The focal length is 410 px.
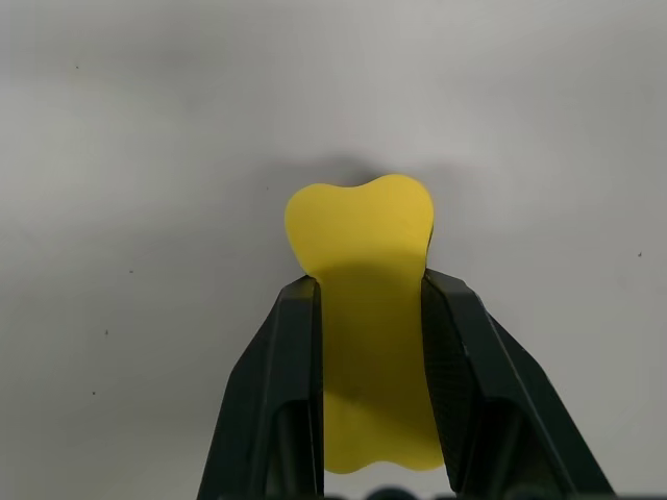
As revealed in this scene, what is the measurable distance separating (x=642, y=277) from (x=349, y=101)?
10.4 cm

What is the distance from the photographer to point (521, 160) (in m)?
0.120

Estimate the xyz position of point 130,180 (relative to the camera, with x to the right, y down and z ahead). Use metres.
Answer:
(-0.056, -0.020, 0.116)

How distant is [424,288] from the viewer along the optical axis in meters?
0.087

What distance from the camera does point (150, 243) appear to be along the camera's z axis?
4.59 inches

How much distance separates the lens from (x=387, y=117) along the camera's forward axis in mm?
116

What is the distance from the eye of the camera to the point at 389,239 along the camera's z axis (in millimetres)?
91

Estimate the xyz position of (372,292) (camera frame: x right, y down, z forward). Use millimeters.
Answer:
(10, 9, 89)

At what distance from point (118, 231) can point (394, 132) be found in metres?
0.084

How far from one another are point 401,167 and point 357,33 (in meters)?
0.040

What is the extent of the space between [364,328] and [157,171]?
0.073 m

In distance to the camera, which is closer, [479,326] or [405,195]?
[479,326]

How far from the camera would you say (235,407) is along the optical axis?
0.203 ft

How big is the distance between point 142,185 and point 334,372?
7.5cm

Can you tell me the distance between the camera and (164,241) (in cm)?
11.6

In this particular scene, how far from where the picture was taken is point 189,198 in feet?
0.379

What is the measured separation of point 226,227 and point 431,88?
0.071 metres

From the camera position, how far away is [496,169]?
12.0 cm

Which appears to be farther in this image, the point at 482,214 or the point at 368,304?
the point at 482,214

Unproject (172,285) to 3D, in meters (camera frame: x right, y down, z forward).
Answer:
(-0.044, 0.010, 0.116)
